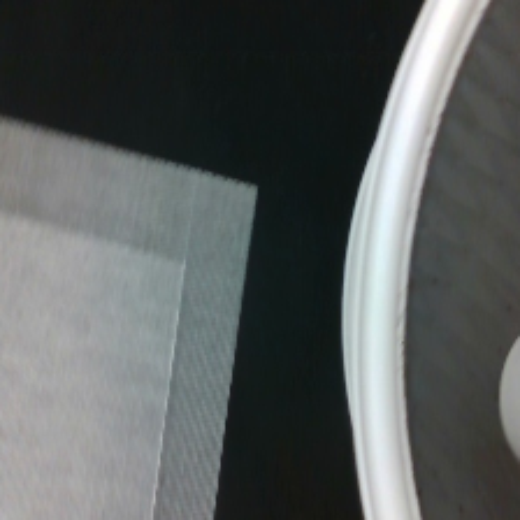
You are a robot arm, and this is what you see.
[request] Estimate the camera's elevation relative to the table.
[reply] 38.6 cm.
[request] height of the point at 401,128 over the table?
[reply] 18.5 cm.
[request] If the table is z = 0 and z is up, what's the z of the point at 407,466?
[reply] 17.4 cm.
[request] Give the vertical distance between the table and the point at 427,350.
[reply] 17.3 cm.
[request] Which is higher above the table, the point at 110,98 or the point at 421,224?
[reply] The point at 421,224.
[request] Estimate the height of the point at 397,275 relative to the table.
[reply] 17.9 cm.
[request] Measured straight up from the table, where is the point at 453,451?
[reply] 17.1 cm.
